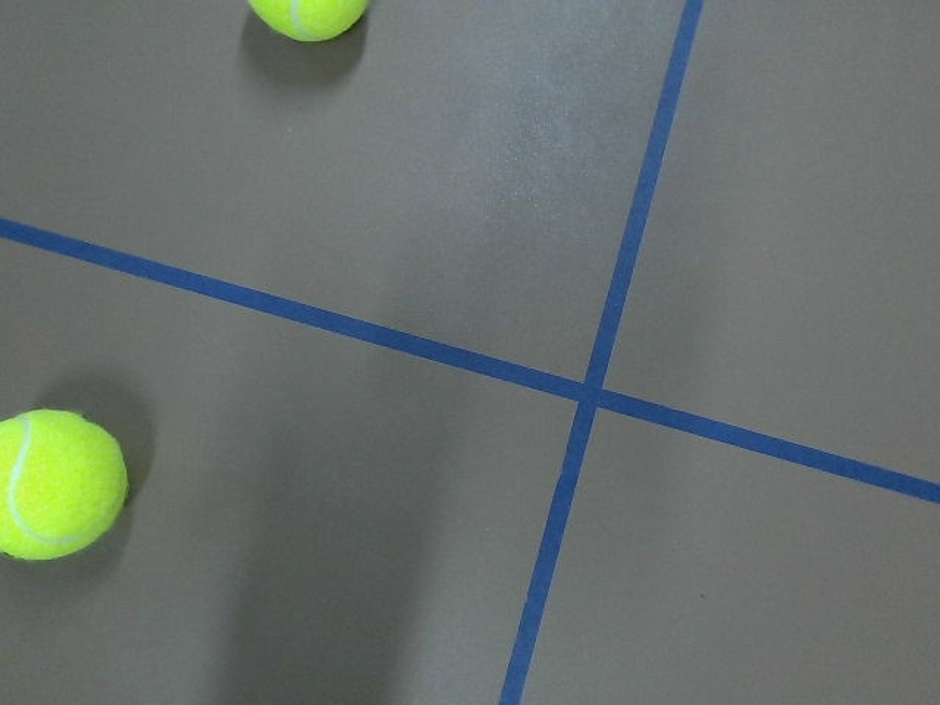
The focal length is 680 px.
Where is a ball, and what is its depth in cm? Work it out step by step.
Location: (63, 473)
Opposite edges: (63, 411), (63, 555)
Size in pixels = 555 − 411 = 144 px
Actual size ≈ 6.5 cm
Depth = focal length × actual size ÷ size in pixels = 680 × 6.5 ÷ 144 = 30.7 cm
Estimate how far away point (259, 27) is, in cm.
38.4
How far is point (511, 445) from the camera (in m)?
0.357
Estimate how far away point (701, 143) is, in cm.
38.1
